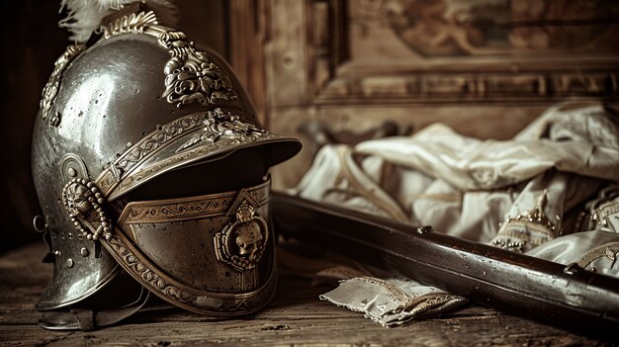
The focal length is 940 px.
Give the 3D distance separating the spot at pixel (143, 248) and the embossed floral ornament near (224, 130). Answer: 14.2 cm
The spot at pixel (307, 233) or the embossed floral ornament near (224, 130): which one is nearer the camera? Answer: The embossed floral ornament near (224, 130)
Tell me the distance from the camera to the spot at pixel (143, 248). Answer: 92.5 cm
i need the depth for the spot at pixel (554, 203) Answer: 106.9 cm
I want to know how far the spot at pixel (130, 7) is from the camera. Answer: 101.2 cm
What's the as-the-crow-flies distance from the spot at pixel (130, 7) to the spot at pixel (554, 203)? Answer: 52.1 cm
